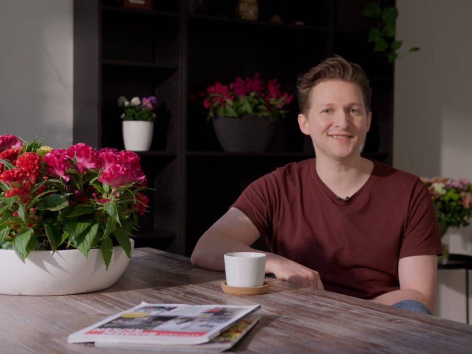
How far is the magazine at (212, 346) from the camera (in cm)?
105.7
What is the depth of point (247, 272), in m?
1.479
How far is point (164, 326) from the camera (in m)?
1.139
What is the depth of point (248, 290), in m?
1.474
